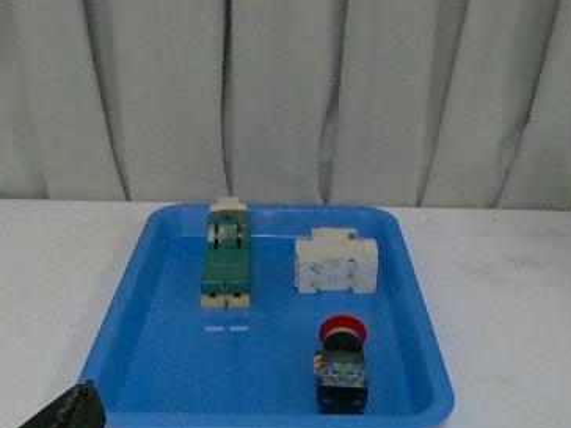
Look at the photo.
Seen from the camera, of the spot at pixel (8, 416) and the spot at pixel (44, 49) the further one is the spot at pixel (44, 49).
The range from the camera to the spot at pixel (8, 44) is 678 mm.
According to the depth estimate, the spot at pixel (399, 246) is 620 mm from the camera.
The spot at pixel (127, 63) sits 663 mm from the camera.
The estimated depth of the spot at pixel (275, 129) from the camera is 698 mm.
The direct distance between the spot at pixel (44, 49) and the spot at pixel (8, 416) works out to 381 mm.
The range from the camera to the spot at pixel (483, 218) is 748 mm.
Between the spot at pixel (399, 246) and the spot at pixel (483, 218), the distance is 181 mm.
